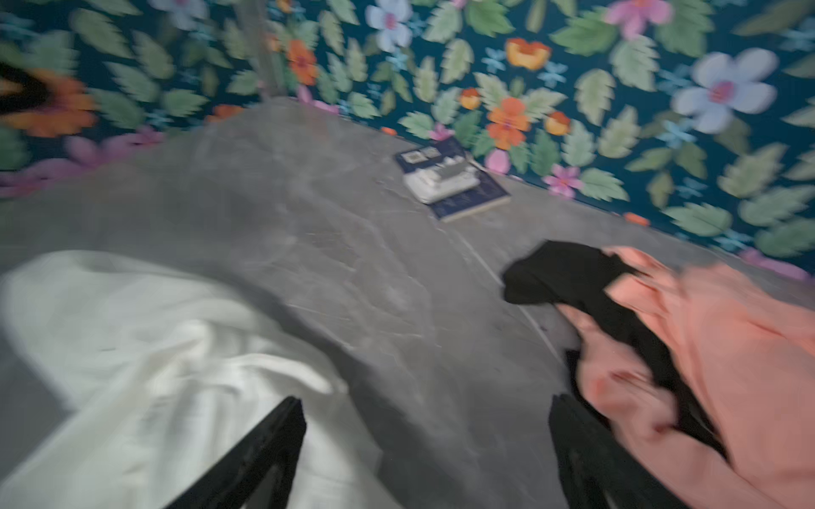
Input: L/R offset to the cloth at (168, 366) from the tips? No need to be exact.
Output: Left 176 mm.
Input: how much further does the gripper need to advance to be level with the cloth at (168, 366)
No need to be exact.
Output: 80 mm.
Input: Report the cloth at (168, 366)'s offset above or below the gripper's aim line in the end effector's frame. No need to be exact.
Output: Down 70 mm.
